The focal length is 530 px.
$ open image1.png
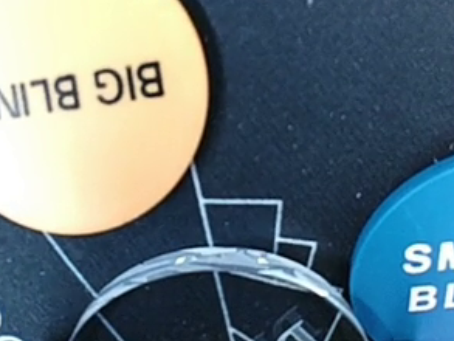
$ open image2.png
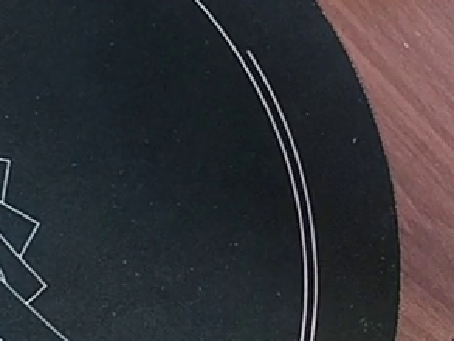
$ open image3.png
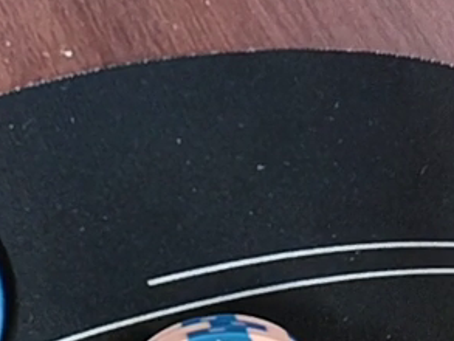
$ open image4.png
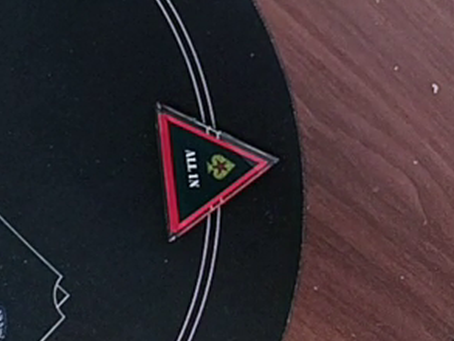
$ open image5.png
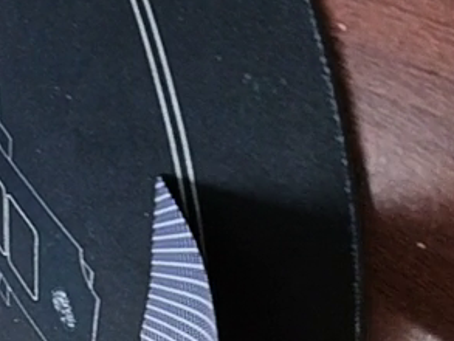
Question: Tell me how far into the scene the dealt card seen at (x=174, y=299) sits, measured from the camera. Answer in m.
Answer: 0.140m

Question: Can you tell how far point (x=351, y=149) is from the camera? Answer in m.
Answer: 0.100m

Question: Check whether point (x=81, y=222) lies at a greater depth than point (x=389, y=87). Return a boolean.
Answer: true

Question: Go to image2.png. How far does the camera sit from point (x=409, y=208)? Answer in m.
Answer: 0.257m

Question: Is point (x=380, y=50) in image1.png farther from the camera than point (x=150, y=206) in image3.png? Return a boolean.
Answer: false

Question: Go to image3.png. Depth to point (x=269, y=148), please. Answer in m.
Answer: 0.114m

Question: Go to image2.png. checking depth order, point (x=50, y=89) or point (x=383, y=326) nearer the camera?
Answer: point (x=50, y=89)

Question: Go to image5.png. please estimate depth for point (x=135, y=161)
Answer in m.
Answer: 0.151m

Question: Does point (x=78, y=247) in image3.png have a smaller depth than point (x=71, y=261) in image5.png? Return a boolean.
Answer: true

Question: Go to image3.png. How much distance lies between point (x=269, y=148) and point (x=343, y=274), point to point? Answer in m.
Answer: 0.033m

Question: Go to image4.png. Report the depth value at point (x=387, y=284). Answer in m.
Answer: 0.290m

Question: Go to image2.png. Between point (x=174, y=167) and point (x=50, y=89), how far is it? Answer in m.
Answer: 0.063m

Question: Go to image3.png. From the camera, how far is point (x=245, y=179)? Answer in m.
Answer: 0.112m

